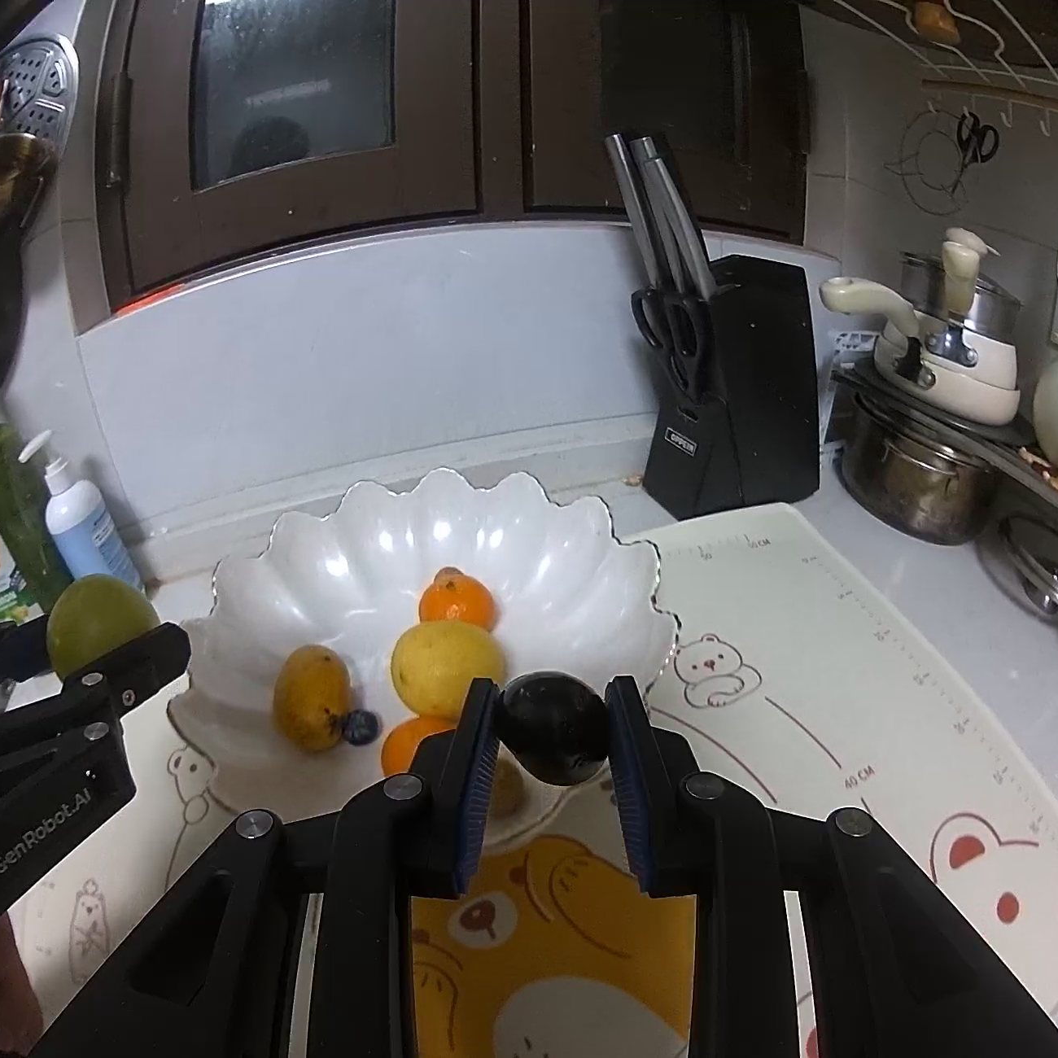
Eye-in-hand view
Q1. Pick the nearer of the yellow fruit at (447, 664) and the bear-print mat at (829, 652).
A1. The yellow fruit

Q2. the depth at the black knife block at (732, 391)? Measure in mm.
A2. ~354 mm

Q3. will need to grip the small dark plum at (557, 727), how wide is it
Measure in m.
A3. ~0.028 m

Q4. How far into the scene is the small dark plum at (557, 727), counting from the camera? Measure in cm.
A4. ~10.5 cm

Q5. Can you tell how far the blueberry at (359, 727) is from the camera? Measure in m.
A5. ~0.247 m

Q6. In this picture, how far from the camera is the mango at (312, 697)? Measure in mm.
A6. ~234 mm

